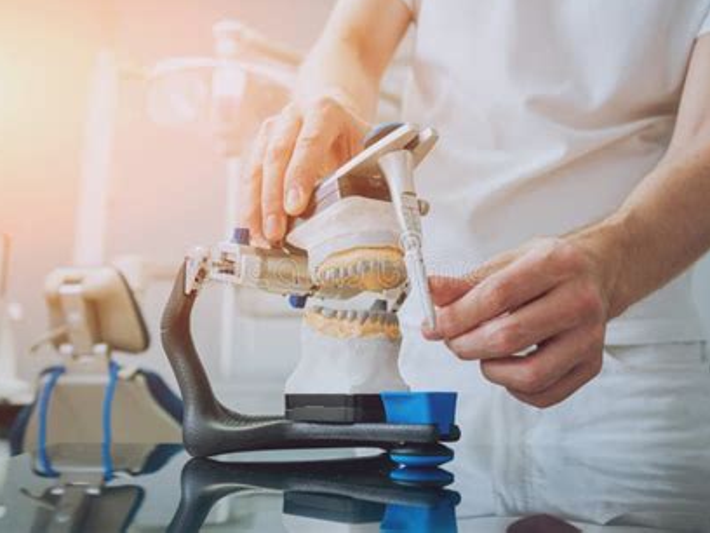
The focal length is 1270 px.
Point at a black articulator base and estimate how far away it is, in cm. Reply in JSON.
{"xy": [260, 429], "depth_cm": 81.6}
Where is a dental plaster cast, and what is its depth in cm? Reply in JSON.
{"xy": [347, 354], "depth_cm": 79.5}
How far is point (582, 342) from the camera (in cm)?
78.4
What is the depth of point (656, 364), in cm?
100.4
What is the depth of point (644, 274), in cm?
86.6
